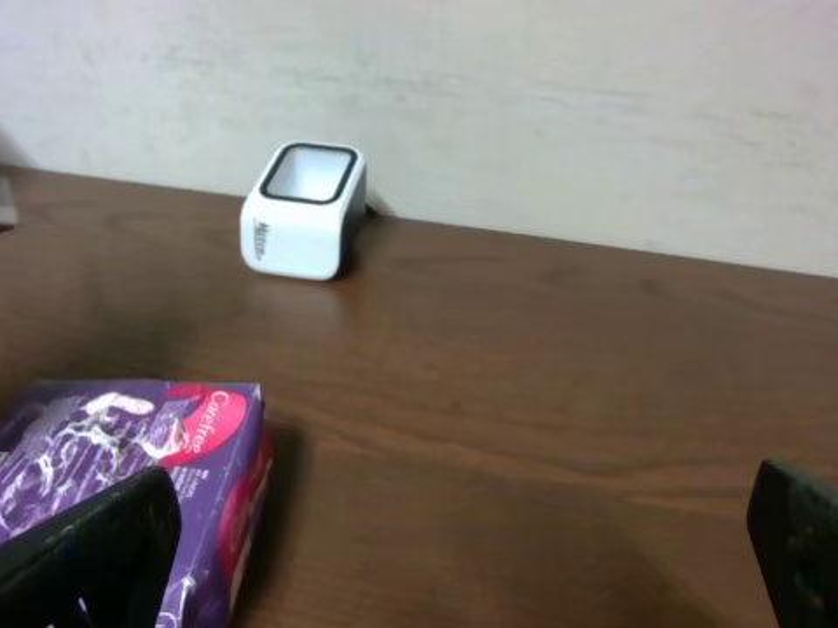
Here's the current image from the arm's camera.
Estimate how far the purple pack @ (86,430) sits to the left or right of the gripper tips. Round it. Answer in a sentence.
Measured left/right from the fingertips, the purple pack @ (86,430) sits 16 cm to the left.
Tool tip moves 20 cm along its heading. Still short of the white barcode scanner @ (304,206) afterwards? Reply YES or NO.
YES.
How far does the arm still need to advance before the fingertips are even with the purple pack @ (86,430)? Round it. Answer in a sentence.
Projected onto the approach axis, the distance from the fingertips to the purple pack @ (86,430) comes to 13 cm.
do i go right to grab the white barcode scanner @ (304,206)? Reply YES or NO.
NO.
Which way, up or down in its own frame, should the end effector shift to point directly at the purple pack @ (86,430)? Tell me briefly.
It's down in the gripper's frame.
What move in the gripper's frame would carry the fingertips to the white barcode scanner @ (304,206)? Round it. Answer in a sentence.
It's 13 cm to the left, 4 cm down and 38 cm forward in the gripper's frame.
